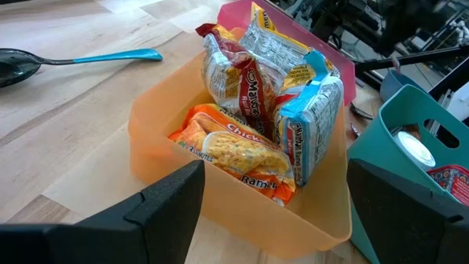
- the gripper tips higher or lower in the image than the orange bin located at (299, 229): higher
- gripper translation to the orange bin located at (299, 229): 2 cm to the right; 8 cm down; 5 cm forward
